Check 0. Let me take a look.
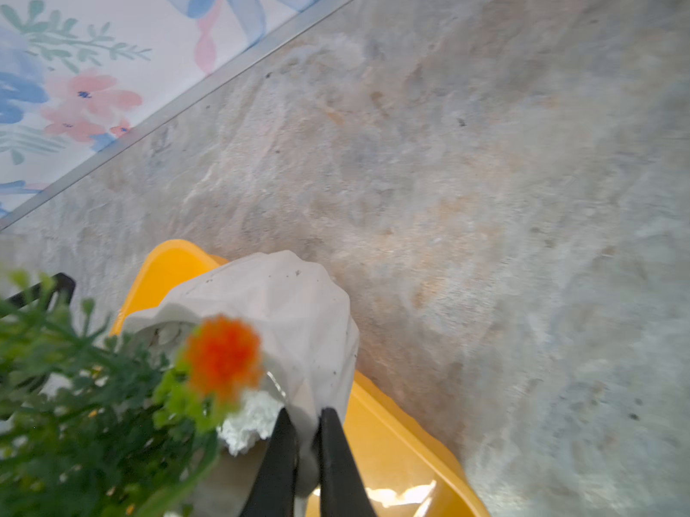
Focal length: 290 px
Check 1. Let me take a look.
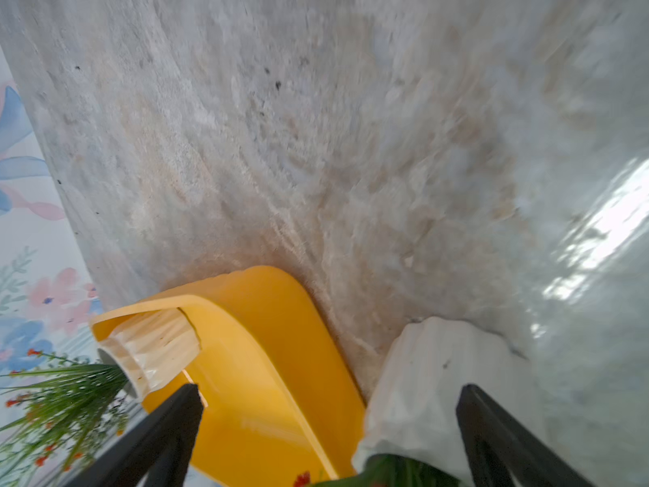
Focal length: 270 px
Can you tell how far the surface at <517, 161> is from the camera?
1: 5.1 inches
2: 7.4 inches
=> 1
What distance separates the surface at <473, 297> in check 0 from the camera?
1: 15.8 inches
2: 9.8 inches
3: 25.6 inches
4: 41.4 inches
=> 2
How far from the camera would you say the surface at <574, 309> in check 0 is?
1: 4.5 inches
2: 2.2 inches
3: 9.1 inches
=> 3
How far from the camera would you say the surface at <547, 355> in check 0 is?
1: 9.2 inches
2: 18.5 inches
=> 1
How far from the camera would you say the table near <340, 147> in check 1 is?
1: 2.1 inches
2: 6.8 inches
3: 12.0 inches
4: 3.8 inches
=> 2
